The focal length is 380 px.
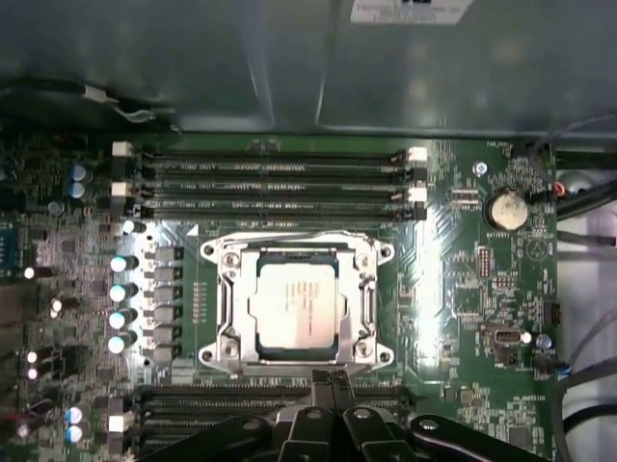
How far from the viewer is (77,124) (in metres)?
0.19

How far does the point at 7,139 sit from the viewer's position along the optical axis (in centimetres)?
20.1

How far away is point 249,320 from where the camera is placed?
0.641 feet

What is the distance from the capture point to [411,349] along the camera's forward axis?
205 millimetres

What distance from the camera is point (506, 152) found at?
21.1 cm

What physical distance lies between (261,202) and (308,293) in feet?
0.18

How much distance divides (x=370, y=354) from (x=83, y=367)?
0.15 m

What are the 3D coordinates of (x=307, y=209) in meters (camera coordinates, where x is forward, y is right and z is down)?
(0.204, -0.001, -0.014)

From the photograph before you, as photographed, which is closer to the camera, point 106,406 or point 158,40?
point 158,40

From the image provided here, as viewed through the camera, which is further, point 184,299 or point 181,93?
point 184,299

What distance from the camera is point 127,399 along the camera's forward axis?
18.2 cm

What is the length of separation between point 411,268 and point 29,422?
210 mm

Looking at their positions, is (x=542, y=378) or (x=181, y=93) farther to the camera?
(x=542, y=378)

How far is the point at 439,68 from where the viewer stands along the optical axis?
13.3 centimetres

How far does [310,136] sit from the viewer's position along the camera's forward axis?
20.6cm

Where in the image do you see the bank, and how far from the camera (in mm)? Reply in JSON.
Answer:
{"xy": [270, 182], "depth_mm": 203}

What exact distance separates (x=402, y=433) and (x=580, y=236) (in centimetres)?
19.0

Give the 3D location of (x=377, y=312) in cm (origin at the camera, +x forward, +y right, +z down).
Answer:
(20.4, 3.7, 4.1)
